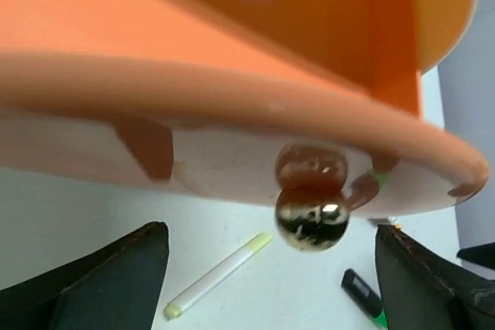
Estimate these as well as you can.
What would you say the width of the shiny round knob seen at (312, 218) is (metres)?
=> 0.021m
